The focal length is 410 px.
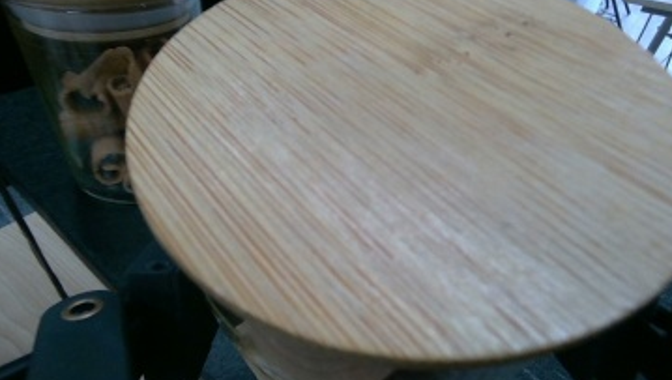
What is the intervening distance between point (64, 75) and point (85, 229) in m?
0.053

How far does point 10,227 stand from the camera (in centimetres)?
40.6

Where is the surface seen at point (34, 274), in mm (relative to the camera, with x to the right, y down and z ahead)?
(-272, 76, 363)

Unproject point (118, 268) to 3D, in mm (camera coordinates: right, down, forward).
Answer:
(-71, 26, 132)

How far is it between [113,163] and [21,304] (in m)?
0.284

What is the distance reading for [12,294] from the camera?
0.344m

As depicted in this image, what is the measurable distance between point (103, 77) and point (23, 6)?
2.6cm

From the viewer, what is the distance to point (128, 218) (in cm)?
15.1

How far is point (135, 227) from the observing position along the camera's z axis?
0.148 metres

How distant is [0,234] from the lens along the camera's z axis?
399mm

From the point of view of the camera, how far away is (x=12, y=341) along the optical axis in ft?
1.024

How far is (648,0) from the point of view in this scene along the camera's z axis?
42.56 inches

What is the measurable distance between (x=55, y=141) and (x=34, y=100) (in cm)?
4.5

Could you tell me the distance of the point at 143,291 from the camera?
7.9 centimetres

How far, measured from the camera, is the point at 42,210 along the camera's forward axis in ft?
0.503

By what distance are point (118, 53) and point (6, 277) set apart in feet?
1.132

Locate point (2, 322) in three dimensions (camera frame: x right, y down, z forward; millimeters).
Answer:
(-269, 107, 324)

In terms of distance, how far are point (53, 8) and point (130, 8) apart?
0.065 ft
